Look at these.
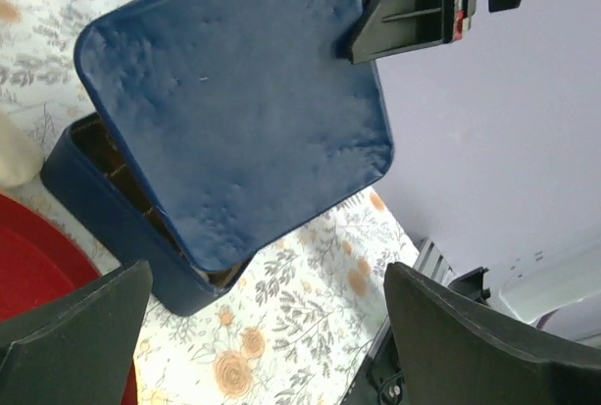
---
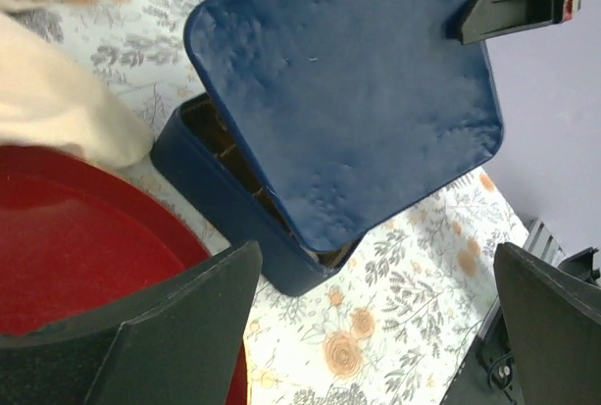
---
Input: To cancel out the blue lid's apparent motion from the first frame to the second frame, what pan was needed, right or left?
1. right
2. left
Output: 1
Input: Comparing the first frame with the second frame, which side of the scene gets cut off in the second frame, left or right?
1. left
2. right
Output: 2
